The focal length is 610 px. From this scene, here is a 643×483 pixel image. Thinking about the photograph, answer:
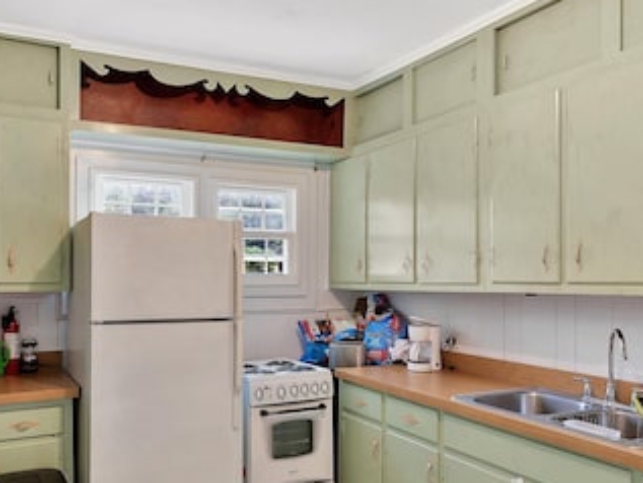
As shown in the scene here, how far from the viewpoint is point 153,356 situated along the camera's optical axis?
9.19 feet

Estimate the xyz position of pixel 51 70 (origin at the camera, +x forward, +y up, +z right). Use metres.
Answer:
(3.20, 0.91, -1.44)

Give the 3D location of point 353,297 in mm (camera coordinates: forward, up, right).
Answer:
(4389, -411, 219)

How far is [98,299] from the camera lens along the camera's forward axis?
8.86 feet

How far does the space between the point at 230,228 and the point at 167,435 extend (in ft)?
3.49

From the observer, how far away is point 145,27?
311 cm

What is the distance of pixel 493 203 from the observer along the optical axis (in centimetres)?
302

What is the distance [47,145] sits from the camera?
3142mm

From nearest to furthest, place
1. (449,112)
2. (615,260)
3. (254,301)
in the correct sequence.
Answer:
(615,260) < (449,112) < (254,301)

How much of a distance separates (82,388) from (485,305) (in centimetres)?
221

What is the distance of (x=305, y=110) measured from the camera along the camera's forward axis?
4.06m

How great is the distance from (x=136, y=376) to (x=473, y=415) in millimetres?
1535

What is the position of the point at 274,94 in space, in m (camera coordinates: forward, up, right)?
(3.86, 0.90, -0.30)

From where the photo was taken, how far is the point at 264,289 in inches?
159

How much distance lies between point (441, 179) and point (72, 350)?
7.13 feet

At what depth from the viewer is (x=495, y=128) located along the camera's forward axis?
3028 mm

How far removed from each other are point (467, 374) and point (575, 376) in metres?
0.67

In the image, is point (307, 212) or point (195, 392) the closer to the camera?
point (195, 392)

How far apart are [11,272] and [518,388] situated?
8.77 ft

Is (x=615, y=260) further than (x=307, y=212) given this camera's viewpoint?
No

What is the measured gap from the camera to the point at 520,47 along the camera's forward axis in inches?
119

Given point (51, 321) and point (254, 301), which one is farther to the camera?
point (254, 301)

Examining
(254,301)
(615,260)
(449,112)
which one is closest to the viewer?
(615,260)
